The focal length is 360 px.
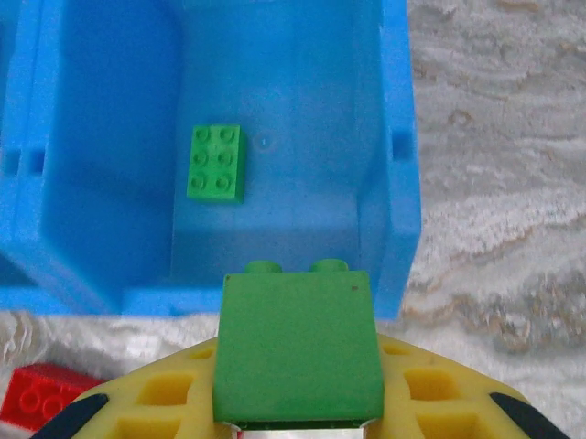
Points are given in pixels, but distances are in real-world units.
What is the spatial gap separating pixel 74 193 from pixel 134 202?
4.6 centimetres

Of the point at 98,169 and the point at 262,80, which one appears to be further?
the point at 262,80

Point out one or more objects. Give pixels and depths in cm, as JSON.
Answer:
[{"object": "green brick", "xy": [297, 342], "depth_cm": 7.2}]

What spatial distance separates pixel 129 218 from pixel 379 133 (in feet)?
0.45

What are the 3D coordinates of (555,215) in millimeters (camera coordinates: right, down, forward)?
(163, -3, 221)

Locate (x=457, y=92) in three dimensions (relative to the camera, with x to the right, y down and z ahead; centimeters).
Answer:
(11.0, -8.6, 24.0)

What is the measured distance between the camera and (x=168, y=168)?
0.24 metres

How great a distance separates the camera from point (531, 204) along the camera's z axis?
22.3 cm

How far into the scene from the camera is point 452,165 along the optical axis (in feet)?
0.76

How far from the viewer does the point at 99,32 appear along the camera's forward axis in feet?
0.56

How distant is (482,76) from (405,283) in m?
0.18

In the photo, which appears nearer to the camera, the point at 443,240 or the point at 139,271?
the point at 139,271

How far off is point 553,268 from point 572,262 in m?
0.01

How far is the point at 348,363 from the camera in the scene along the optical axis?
0.07 m

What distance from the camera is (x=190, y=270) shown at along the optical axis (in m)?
0.24

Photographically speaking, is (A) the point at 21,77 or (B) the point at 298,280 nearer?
(B) the point at 298,280

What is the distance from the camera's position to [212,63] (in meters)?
0.26

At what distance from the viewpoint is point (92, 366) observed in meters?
0.24
